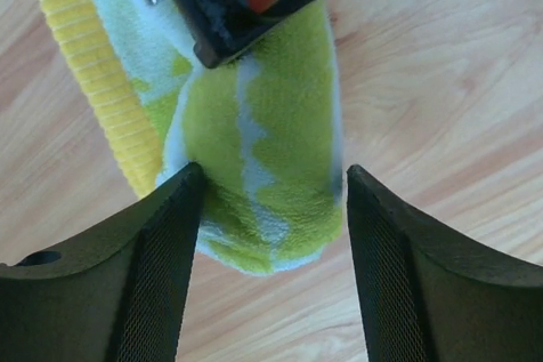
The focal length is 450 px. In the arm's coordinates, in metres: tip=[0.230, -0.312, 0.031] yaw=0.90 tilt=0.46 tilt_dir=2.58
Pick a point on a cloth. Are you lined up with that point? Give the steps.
Cloth: at (258, 119)
Spot straight below the gripper: (273, 178)
Error right in the picture ~ -0.003 m
Error up in the picture ~ 0.025 m
Picture right, in the arm's axes = (cos(yaw), sin(yaw)) = (cos(0.90), sin(0.90)) = (0.622, 0.783)
Picture up, in the arm's axes = (-sin(yaw), cos(yaw)) = (-0.783, 0.622)
Move = error right * picture right + error up * picture up = -0.003 * (0.622, 0.783) + 0.025 * (-0.783, 0.622) = (-0.021, 0.013) m
Goal = tip + move = (0.230, -0.312) + (-0.021, 0.013) = (0.209, -0.299) m
Distance to move = sqrt((-0.021)**2 + 0.013**2) = 0.025 m
Lined up (within 0.02 m)? 0.025 >= 0.02, so no
